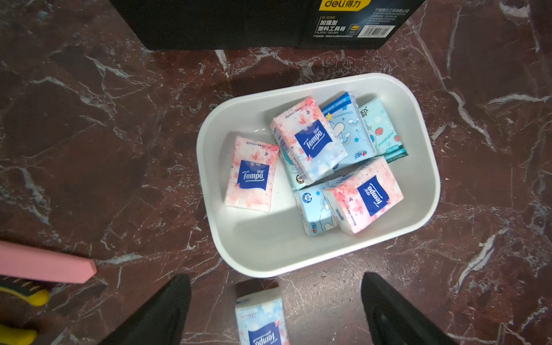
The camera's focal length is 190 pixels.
**How much is the width of the white storage box at <263, 243>?**
16.4 centimeters

**The length of the white storage box at <263, 243> is what?**
24.6 centimeters

**What's the camera depth reading for the white storage box at <263, 243>?**
22.3 centimeters

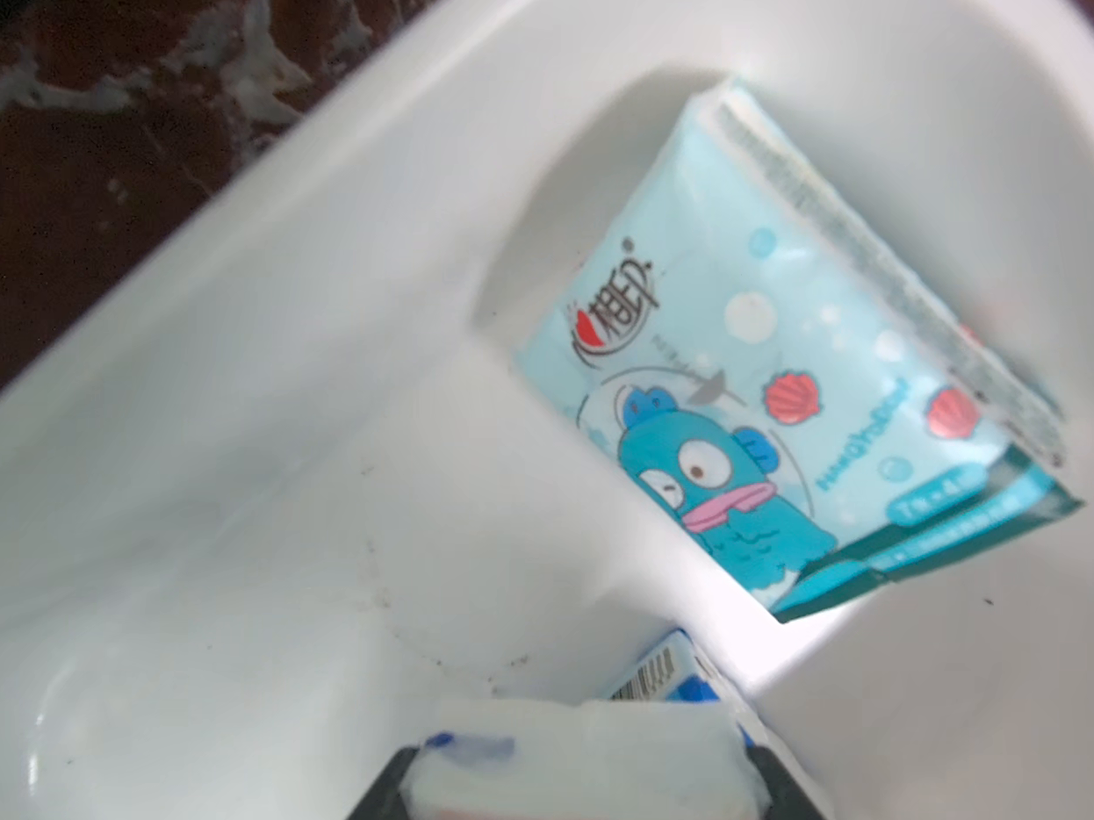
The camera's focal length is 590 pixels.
**How much is the width of the light blue packet at <748, 353>?**
6.9 centimeters

**What's the camera depth reading for the light blue packet at <748, 353>?**
8.4 centimeters

